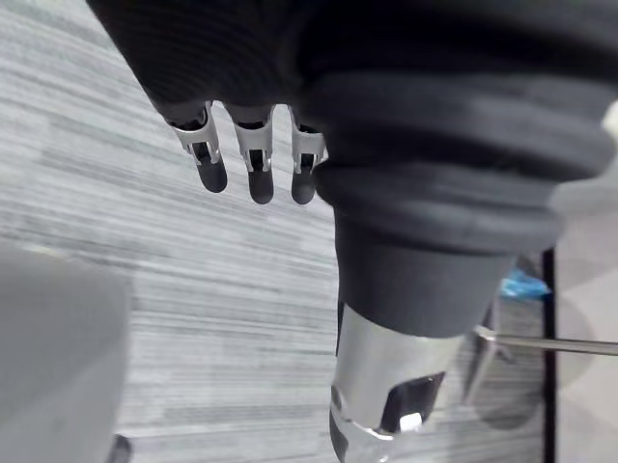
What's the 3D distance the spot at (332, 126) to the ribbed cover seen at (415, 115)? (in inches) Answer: Around 0.7 in.
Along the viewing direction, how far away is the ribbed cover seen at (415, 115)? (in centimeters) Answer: Around 5.3 cm.
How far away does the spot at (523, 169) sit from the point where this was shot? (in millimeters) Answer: Around 56 mm.
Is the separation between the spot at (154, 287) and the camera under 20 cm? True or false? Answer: False.
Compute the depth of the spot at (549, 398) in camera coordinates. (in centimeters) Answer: Around 120.5 cm.
